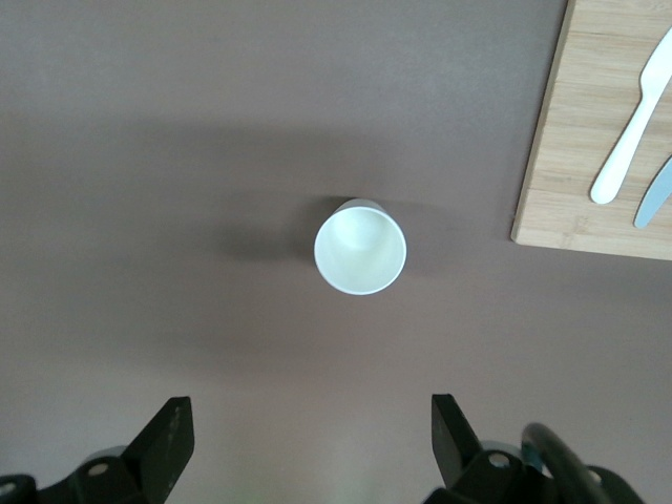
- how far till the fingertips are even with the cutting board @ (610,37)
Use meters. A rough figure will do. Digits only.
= 0.20
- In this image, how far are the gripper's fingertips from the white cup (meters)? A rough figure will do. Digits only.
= 0.25
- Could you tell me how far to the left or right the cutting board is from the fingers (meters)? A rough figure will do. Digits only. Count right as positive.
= 0.24
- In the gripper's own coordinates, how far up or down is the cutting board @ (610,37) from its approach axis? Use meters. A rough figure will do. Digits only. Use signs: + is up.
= 0.22
